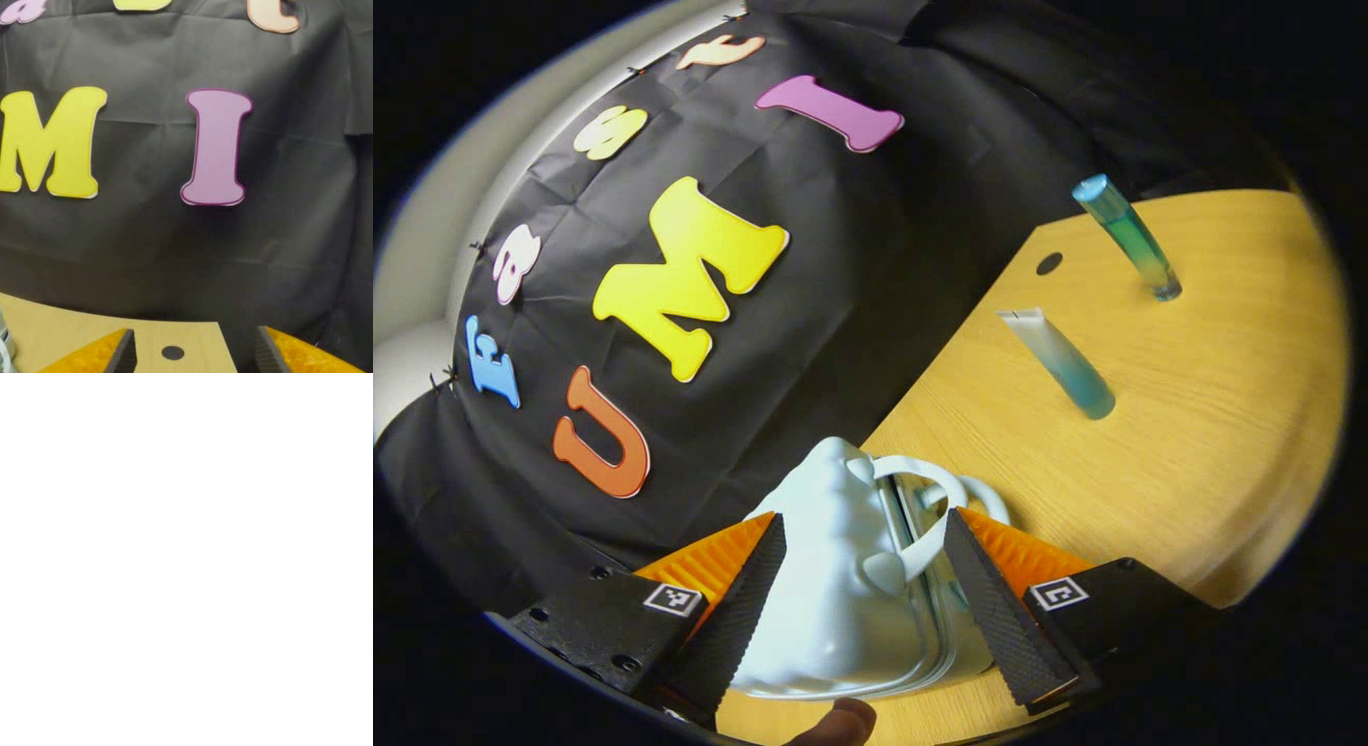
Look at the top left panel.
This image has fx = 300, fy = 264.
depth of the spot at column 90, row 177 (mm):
679
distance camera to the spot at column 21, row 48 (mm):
686
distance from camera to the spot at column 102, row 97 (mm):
684
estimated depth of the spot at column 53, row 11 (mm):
689
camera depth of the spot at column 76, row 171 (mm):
678
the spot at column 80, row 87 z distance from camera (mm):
686
